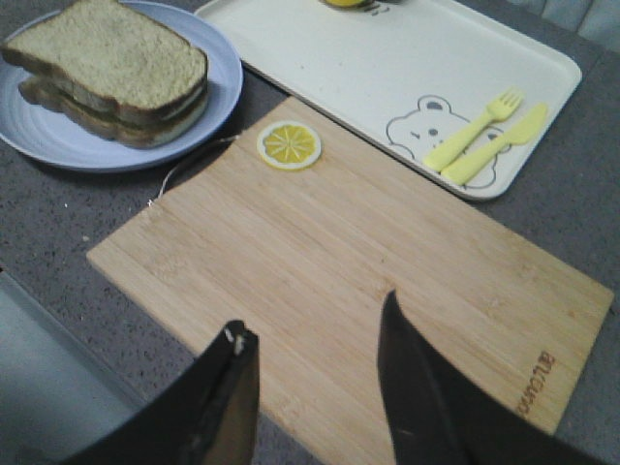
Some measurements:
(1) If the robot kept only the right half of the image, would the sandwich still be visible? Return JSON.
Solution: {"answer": "no"}
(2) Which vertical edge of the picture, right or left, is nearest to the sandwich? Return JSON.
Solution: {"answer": "left"}
